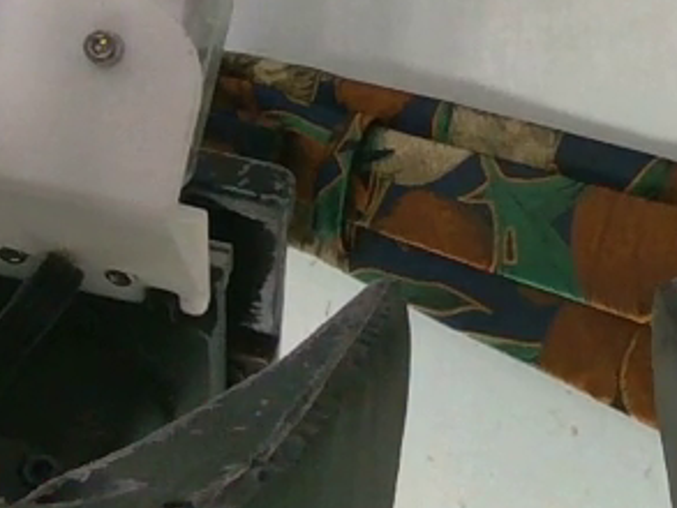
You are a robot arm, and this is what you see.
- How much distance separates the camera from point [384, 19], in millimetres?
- Around 318 millimetres.
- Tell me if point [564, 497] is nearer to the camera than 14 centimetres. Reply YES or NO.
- NO.
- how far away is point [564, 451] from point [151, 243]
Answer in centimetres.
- Around 15.5 centimetres.
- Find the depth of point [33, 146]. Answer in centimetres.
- Around 15.3 centimetres.
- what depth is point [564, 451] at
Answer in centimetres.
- Around 28.1 centimetres.
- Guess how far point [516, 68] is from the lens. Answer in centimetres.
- Around 28.3 centimetres.
